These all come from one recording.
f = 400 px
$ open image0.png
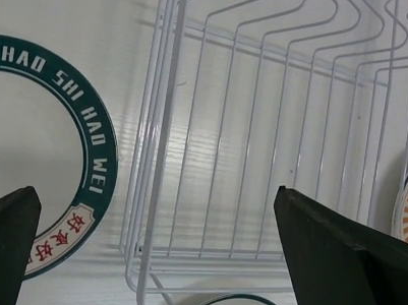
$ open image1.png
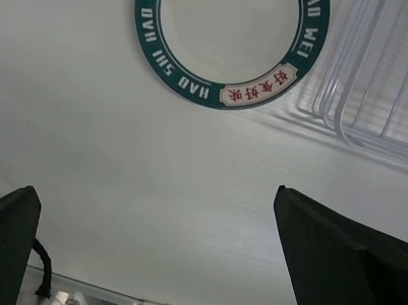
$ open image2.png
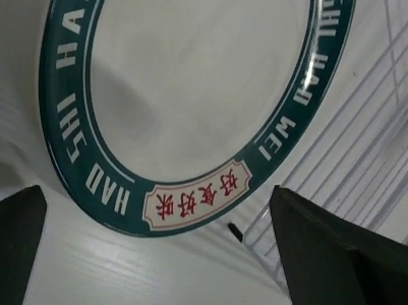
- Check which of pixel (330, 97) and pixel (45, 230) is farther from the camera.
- Pixel (330, 97) is further.
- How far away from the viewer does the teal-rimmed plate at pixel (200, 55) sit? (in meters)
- Around 0.17 metres.
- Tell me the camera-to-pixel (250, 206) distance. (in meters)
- Approximately 0.28 metres.
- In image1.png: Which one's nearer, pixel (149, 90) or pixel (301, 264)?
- Pixel (301, 264) is the nearer one.
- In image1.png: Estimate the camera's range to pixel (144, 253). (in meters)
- Close to 0.41 metres.
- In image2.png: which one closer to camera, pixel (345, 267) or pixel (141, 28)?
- Looks like pixel (345, 267).
